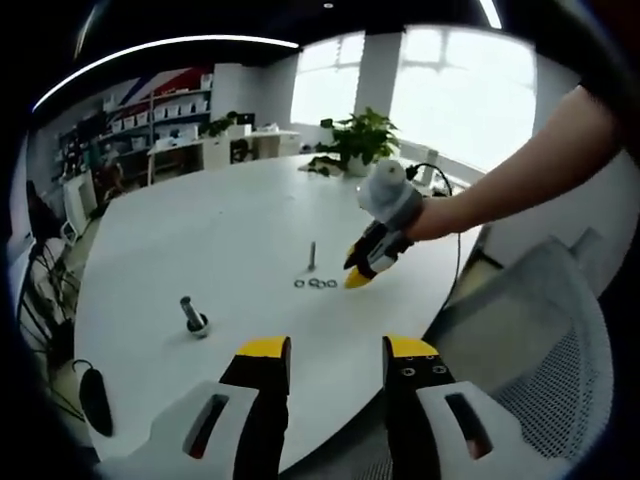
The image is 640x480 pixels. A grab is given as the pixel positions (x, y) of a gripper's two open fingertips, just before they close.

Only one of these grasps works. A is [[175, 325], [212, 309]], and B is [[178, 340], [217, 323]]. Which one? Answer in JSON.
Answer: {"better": "A", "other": "misses"}

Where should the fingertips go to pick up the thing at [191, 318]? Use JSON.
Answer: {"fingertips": [[174, 322], [212, 309]]}

